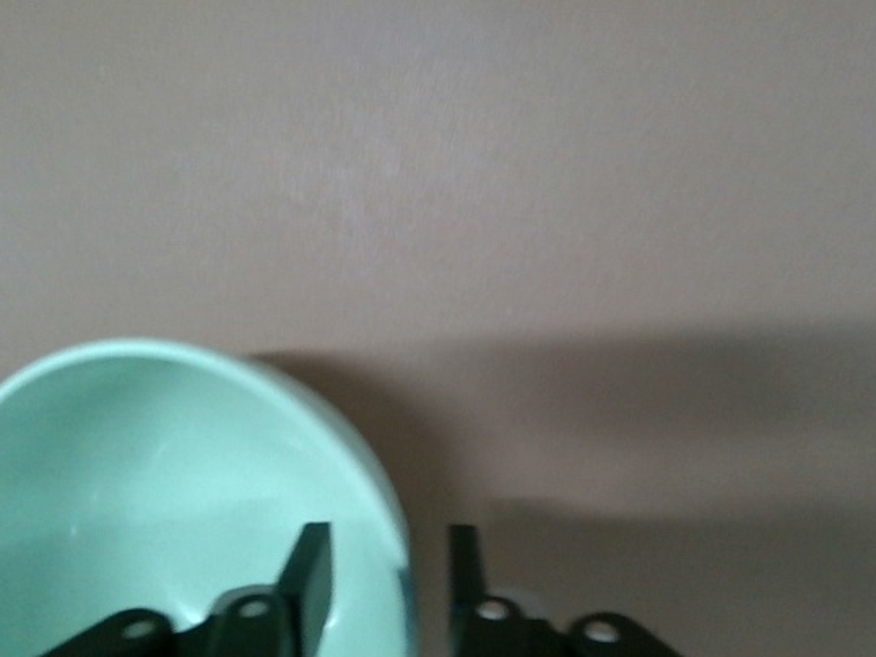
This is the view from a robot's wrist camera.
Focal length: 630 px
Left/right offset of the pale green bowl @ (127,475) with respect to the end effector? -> Left: 0.087 m
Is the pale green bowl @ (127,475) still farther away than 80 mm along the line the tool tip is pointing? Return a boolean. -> False
